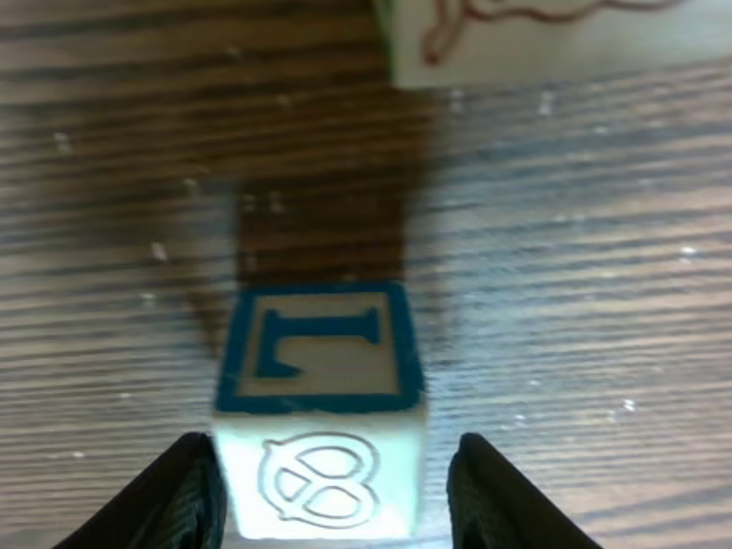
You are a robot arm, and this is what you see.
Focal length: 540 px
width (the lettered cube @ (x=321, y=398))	29 millimeters
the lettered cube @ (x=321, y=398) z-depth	76 millimeters
